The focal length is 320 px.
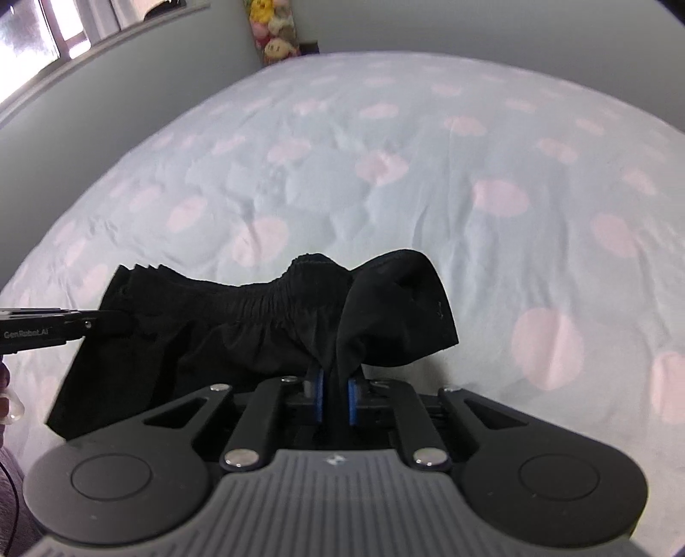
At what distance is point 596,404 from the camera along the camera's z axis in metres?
0.18

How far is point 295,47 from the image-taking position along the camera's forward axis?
1673 millimetres

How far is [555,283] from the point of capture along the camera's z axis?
0.25 meters

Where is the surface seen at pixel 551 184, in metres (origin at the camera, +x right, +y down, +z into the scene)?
(0.273, -0.133, 0.328)

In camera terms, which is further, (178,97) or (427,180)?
(178,97)

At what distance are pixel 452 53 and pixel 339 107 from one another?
131.5 centimetres

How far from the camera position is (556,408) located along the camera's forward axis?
187 millimetres

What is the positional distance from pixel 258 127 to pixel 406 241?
0.42 metres

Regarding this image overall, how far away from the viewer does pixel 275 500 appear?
0.04 meters

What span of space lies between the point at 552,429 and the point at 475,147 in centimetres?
43.6

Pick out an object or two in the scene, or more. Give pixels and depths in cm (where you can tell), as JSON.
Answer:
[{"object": "window", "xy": [39, 39]}, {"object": "shorts", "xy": [256, 317]}, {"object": "whole bed", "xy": [470, 192], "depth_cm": 33.9}]

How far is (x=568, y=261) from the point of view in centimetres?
25.9

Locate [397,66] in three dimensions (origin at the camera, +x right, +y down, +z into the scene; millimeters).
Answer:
(159, -585, 689)

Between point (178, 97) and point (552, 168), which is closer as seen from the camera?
point (552, 168)

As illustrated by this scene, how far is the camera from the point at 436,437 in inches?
2.46

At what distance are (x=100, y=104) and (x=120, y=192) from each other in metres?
1.11

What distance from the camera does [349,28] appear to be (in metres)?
1.46
